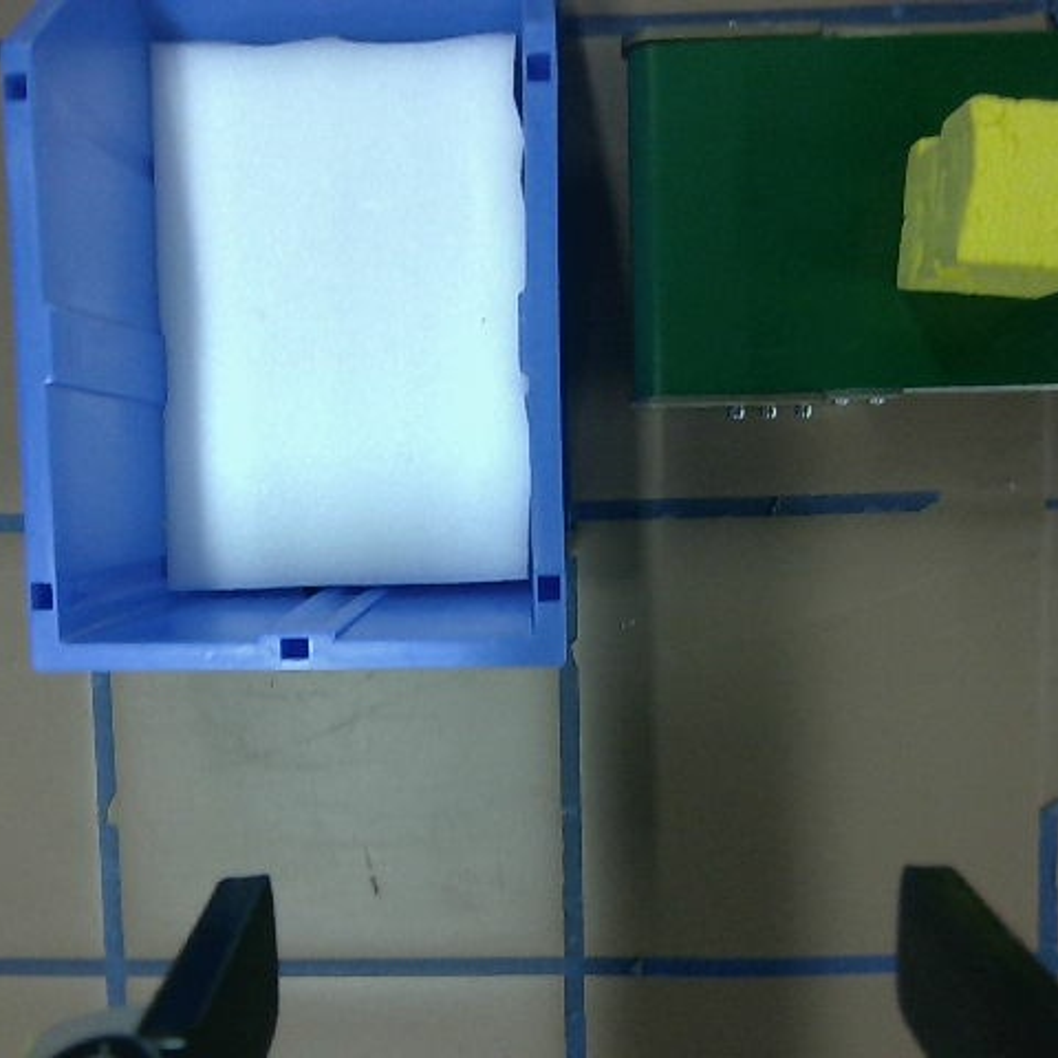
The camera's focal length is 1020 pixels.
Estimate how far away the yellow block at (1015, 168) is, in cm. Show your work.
True size: about 7.3 cm
Opposite edges: (1007, 294), (1020, 100)
Size in the image = sqrt((1020 - 1007)^2 + (294 - 100)^2) = 194 px
Depth = focal length * true size / size in the image = 1020 * 7.3 / 194 = 38.4 cm
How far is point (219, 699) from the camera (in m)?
0.53
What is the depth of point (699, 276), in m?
0.43
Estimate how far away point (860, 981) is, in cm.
52.2
